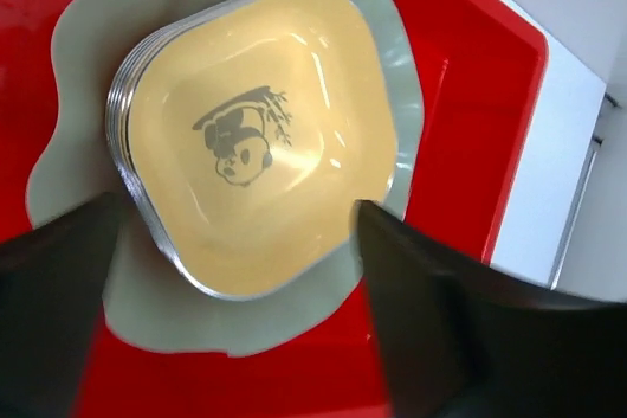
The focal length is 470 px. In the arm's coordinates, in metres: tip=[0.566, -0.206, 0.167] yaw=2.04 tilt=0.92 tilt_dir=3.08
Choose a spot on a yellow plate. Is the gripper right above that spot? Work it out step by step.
Yellow plate: at (260, 126)
Going straight down, the gripper lands at: (145, 171)
Offset right in the image ≈ 0.073 m
Offset up in the image ≈ 0.018 m
Image right, in the arm's axes = (cos(yaw), sin(yaw)) = (cos(2.04), sin(2.04)) = (-0.452, 0.892)
Image up, in the arm's axes = (-sin(yaw), cos(yaw)) = (-0.892, -0.452)
Move = offset right × image right + offset up × image up = 0.073 × (-0.452, 0.892) + 0.018 × (-0.892, -0.452) = (-0.049, 0.057) m
New position = tip + move = (0.566, -0.206) + (-0.049, 0.057) = (0.517, -0.149) m
Length of the move = √((-0.049)² + 0.057²) = 0.075 m
Lined up (within 0.02 m)? 0.075 ≥ 0.02, so no
